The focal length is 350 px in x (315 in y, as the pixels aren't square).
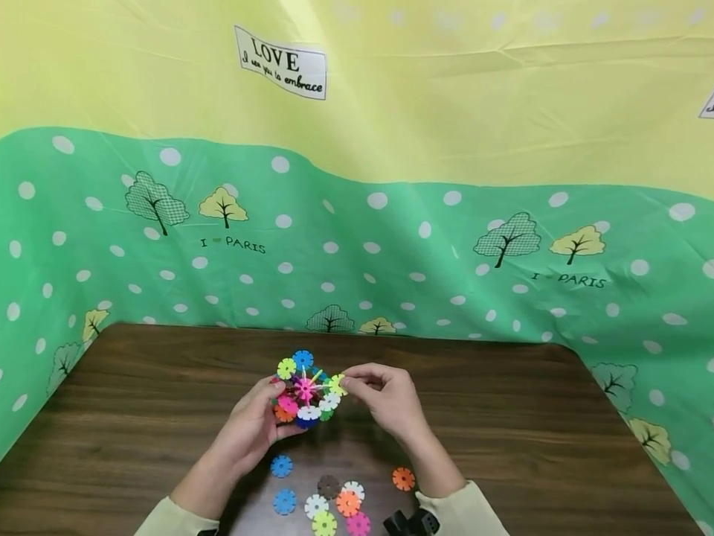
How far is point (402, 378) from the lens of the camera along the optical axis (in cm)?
47.2

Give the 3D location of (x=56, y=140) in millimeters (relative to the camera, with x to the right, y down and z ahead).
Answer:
(-411, -193, 440)

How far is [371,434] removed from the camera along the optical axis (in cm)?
56.8

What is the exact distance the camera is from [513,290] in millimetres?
678

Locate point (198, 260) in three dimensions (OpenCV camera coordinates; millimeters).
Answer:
(-278, -15, 584)

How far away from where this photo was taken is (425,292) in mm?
615

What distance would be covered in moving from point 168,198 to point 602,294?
74.0cm

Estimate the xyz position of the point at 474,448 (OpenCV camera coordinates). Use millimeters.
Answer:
(179, 309, 551)

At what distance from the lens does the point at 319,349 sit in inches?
27.14

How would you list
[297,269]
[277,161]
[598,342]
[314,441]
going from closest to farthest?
[277,161] → [314,441] → [297,269] → [598,342]

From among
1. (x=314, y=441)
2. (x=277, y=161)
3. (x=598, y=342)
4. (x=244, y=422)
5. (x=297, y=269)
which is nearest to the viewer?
(x=244, y=422)

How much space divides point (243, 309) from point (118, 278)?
248mm

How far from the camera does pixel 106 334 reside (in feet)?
2.241

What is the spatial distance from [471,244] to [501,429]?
336 mm

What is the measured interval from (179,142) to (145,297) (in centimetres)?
38.2

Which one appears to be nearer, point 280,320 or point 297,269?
point 297,269

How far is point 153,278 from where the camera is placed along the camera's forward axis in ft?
2.085

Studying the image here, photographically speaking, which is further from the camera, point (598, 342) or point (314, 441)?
point (598, 342)

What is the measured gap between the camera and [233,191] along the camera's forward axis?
50.6 cm

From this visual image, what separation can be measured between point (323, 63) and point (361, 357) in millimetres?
535

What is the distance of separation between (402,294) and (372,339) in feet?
0.562

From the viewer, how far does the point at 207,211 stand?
533 mm
